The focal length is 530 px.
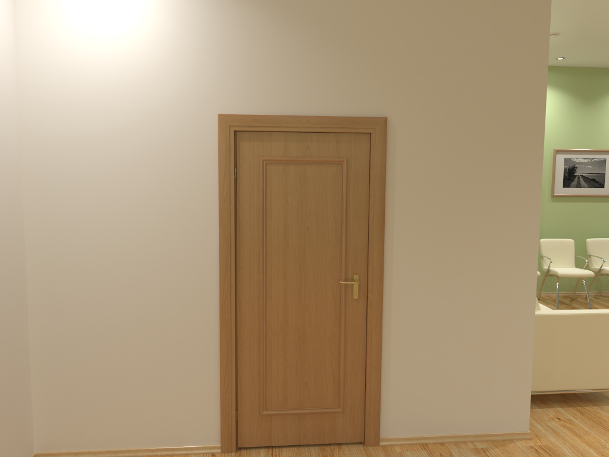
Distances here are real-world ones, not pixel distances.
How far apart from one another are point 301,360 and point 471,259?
1271mm

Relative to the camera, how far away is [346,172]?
3271 millimetres

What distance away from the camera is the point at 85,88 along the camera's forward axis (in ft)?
10.1

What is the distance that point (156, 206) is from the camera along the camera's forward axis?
10.4 feet

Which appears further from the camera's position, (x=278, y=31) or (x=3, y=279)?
(x=278, y=31)

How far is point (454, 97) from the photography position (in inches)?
130

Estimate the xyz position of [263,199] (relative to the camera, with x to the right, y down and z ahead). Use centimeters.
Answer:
(-25, -18, 324)

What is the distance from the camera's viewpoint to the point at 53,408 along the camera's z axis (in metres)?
3.23

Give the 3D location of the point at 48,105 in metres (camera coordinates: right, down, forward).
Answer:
(-1.48, -0.71, 3.05)

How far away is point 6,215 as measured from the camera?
2.88 meters

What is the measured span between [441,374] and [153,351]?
1.86m

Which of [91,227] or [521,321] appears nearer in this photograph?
[91,227]

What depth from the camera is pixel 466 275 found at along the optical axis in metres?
3.42

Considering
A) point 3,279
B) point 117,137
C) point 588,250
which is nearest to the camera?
point 3,279

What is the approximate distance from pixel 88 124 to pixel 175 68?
601mm

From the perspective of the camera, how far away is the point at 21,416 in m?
3.06

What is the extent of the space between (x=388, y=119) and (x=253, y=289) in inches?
53.0

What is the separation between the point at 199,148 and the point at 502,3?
81.6 inches

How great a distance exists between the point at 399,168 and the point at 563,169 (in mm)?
5473

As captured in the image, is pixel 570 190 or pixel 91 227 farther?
pixel 570 190

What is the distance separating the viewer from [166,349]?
3265 millimetres

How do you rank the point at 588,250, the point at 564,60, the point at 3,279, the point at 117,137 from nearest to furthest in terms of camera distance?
the point at 3,279 → the point at 117,137 → the point at 564,60 → the point at 588,250

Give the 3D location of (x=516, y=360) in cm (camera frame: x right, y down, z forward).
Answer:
(141, 88, 351)
